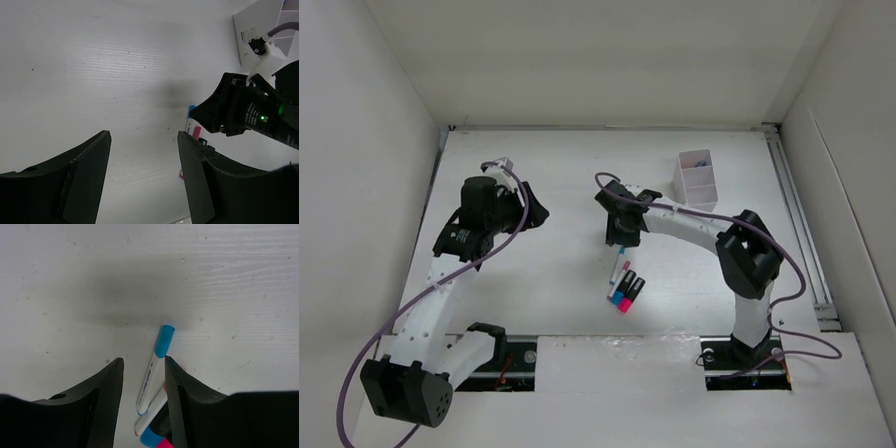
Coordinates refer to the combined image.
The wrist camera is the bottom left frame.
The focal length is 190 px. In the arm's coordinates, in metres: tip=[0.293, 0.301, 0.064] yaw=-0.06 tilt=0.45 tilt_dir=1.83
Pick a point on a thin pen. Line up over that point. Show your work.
Thin pen: pixel (157, 357)
Going straight down, the gripper lands at: (150, 340)
Error right in the image ≈ 0.006 m
Error up in the image ≈ -0.019 m
Image right, in the arm's axes = (cos(yaw), sin(yaw)) = (cos(-0.06), sin(-0.06)) = (0.998, -0.060)
Image up, in the arm's axes = (-sin(yaw), cos(yaw)) = (0.060, 0.998)
Move = error right × image right + error up × image up = 0.006 × (0.998, -0.060) + (-0.019) × (0.060, 0.998) = (0.005, -0.019) m
Goal = tip + move = (0.293, 0.301) + (0.005, -0.019) = (0.298, 0.282) m
Distance to move = √(0.005² + (-0.019)²) = 0.01965 m
Lined up already (within 0.02 m)? 0.01965 < 0.02, so yes
